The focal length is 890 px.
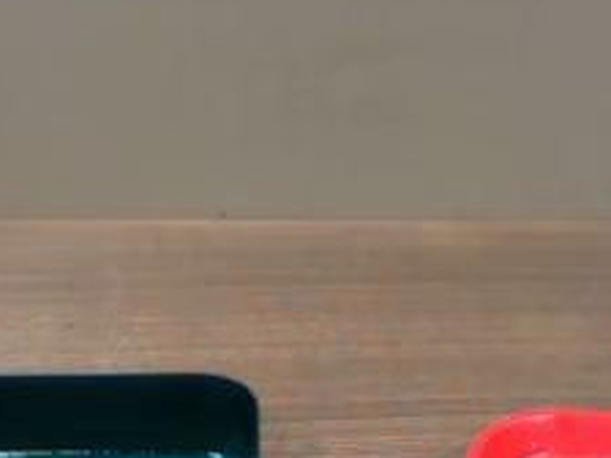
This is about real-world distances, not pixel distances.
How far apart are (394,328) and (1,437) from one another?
216 mm

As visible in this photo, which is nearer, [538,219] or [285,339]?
[285,339]

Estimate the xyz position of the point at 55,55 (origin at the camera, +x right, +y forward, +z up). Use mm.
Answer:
(-158, 562, 108)

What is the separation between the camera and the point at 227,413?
1.192 feet

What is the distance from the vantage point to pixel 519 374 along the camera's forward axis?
0.447m

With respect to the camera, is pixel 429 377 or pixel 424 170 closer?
pixel 429 377

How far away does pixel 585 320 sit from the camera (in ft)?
1.634

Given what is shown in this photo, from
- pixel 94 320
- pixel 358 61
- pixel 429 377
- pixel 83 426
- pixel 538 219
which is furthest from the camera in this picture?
pixel 538 219

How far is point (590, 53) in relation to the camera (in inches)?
22.76

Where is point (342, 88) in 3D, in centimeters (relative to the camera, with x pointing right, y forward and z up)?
(2.2, 58.0, 8.8)

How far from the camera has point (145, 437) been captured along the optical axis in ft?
1.215

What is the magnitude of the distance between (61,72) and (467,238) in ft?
0.929

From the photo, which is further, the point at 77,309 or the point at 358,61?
the point at 358,61

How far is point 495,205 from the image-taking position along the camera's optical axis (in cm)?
61.8

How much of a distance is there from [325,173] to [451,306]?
14.2 cm

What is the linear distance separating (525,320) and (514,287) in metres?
0.037

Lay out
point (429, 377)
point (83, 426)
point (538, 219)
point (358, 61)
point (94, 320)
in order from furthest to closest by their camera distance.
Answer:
point (538, 219) → point (358, 61) → point (94, 320) → point (429, 377) → point (83, 426)

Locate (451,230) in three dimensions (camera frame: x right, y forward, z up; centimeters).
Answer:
(9.6, 60.2, -0.2)

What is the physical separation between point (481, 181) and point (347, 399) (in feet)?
0.784

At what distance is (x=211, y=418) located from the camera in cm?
36.7

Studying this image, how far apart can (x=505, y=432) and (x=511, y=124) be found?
0.894 feet

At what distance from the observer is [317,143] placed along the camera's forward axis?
1.948 ft

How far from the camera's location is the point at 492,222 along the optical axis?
617 millimetres
